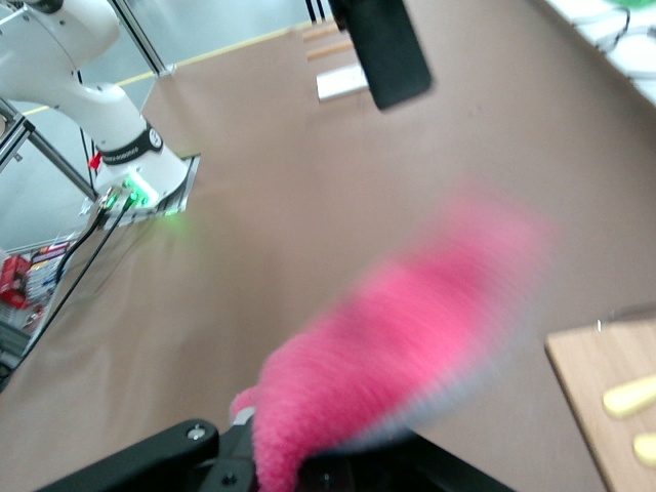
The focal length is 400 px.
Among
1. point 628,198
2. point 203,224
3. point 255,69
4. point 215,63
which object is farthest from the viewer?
point 215,63

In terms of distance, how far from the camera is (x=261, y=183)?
0.84 metres

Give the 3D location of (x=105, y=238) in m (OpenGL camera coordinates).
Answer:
(-0.495, 0.020, -0.864)

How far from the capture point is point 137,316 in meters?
0.70

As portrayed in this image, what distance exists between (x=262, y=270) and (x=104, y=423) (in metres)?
0.33

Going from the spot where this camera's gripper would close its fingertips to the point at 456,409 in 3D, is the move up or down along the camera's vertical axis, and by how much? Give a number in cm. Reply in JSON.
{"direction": "down", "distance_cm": 13.6}

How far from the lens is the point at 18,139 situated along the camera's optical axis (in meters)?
1.46

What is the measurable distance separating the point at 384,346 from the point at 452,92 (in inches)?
34.18

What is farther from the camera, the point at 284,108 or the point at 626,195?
the point at 284,108

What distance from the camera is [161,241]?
32.08 inches

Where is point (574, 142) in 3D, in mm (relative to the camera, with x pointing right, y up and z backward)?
(426, 183, -686)

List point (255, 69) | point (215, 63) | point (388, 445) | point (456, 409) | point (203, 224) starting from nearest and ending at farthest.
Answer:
point (388, 445), point (456, 409), point (203, 224), point (255, 69), point (215, 63)

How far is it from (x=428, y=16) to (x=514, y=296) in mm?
922

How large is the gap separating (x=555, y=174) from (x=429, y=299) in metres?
0.63

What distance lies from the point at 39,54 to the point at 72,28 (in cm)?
7.0

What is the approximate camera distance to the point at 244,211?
804 mm

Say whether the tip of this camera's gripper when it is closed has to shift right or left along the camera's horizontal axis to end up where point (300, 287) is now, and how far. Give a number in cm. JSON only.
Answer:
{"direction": "left", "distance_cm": 3.8}

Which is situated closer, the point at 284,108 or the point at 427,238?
the point at 427,238

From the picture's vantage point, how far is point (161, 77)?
135.8 centimetres

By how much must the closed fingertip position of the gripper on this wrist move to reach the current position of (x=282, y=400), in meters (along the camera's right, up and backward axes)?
(-0.002, 0.018, 0.055)

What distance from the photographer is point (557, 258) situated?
1.843 feet

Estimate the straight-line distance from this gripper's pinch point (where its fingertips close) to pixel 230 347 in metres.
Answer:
0.48

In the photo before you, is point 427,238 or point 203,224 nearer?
point 427,238

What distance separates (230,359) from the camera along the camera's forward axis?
0.60 metres

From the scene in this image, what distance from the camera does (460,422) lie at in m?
0.47

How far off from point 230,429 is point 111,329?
693 mm

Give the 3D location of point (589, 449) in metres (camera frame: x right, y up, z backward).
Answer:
(0.276, -0.215, -0.418)
